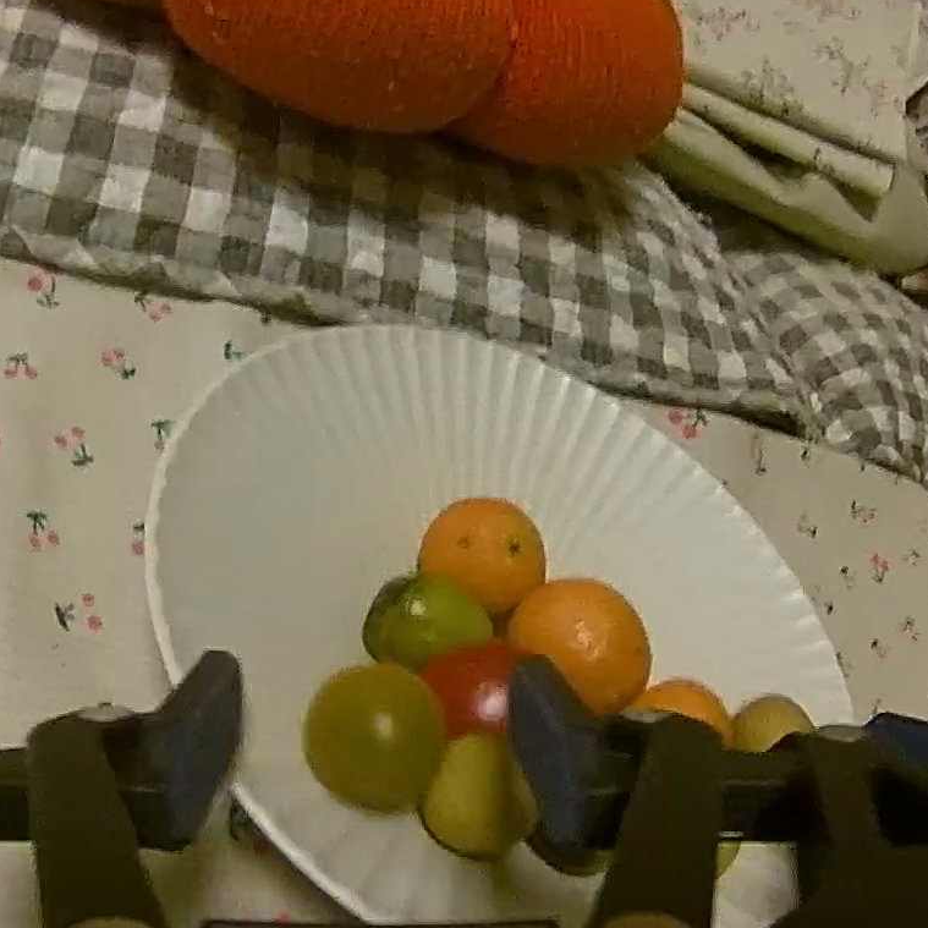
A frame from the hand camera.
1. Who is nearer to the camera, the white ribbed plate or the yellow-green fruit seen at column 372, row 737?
The nearer one is the yellow-green fruit.
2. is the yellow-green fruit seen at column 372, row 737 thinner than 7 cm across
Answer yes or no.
Yes.
